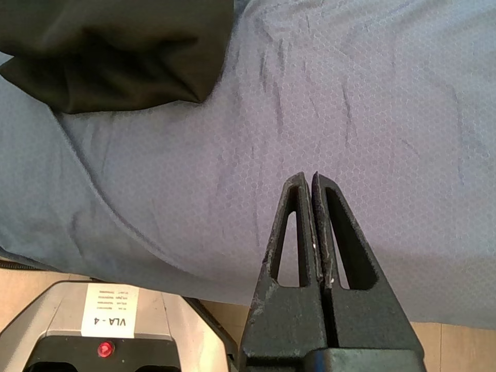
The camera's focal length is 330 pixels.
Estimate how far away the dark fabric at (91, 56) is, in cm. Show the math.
Actual size ≈ 20.7 cm
Edge pixels: (14, 56), (223, 56)
Size in the image = 223 − 14 = 209 px
Distance = focal length × actual size ÷ size in the image = 330 × 20.7 ÷ 209 = 32.7 cm
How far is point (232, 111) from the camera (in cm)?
36.9
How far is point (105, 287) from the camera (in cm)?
70.1
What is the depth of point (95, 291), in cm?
70.0
